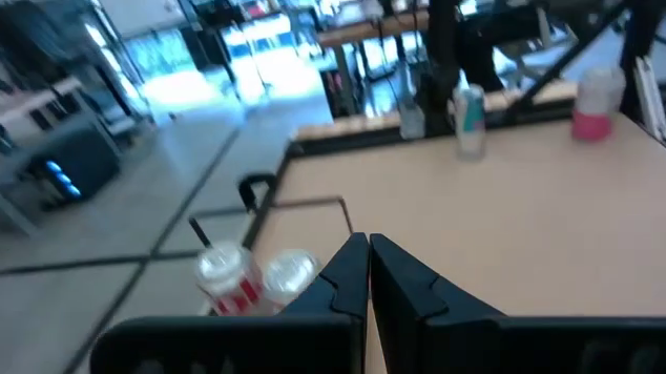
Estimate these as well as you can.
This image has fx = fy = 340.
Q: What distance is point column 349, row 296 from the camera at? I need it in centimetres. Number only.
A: 6.5
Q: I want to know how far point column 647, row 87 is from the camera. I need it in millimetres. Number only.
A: 652
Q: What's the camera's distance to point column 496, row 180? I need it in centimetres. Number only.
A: 65.3
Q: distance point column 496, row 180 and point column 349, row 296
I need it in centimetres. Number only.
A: 66.7
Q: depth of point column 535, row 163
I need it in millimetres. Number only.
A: 669
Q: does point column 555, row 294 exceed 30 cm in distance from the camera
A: yes
